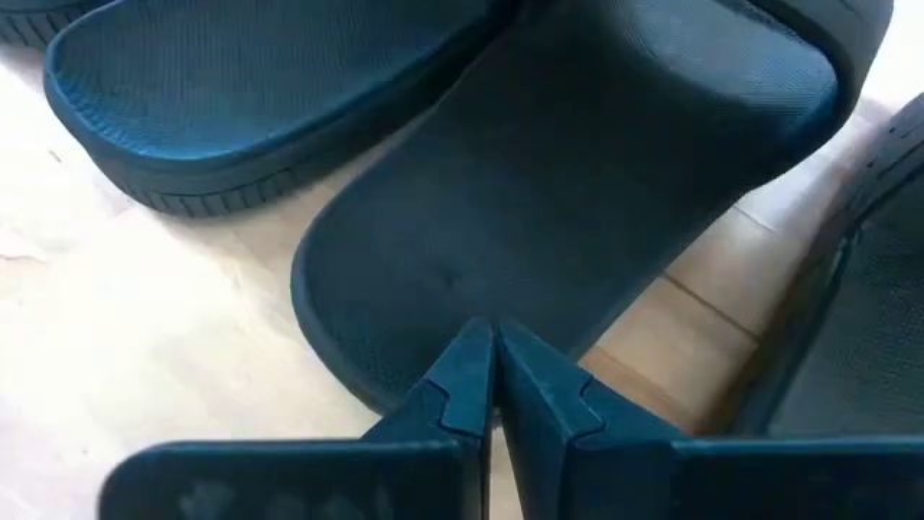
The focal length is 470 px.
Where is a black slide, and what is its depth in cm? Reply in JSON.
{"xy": [640, 106], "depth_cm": 15.3}
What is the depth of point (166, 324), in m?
0.132
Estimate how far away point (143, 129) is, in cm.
12.5
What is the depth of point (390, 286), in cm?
12.6
